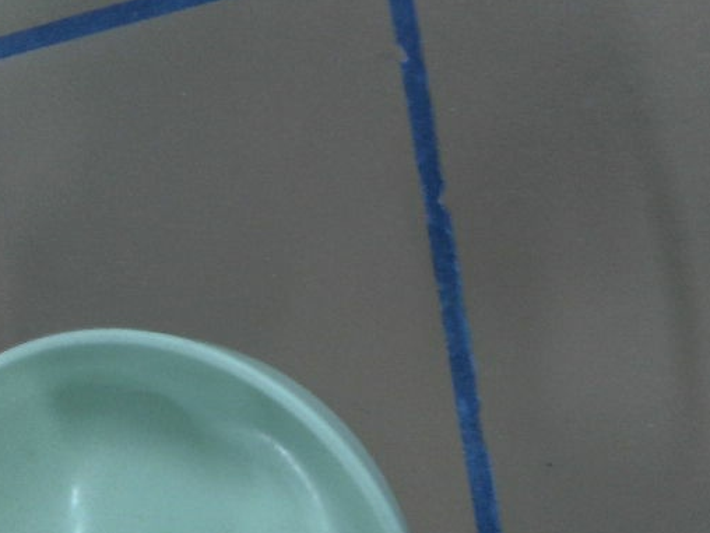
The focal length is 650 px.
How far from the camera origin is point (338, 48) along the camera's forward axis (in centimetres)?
26.2

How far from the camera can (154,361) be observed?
18.8 cm

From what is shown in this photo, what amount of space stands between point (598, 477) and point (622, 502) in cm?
1.3

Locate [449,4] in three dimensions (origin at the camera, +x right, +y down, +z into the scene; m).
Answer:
(0.037, -0.102, 0.251)

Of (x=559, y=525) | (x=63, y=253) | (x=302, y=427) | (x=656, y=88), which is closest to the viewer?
(x=302, y=427)

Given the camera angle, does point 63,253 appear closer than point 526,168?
No

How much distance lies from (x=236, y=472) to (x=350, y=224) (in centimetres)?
11.3

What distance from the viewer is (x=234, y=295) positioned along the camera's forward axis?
0.283m

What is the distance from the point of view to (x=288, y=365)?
11.04 inches

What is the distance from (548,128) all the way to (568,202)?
29 millimetres

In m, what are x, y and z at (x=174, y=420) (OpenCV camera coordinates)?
(-0.054, 0.046, 0.195)

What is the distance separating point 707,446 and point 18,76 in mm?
332

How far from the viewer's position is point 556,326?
0.253 m

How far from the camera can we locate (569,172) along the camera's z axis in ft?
0.809

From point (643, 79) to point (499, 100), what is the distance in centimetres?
5.2

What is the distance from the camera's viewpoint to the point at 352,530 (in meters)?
0.188

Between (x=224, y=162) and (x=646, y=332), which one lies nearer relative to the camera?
(x=646, y=332)

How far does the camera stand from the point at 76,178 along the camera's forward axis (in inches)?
11.64

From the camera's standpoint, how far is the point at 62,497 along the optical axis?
0.199 metres

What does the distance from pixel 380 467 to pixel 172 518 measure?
0.102m

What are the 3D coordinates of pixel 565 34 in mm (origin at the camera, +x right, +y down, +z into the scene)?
(79, -88, 242)

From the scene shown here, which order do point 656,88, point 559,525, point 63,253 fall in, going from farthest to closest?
point 63,253 → point 559,525 → point 656,88

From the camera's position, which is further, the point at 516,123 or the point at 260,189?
the point at 260,189
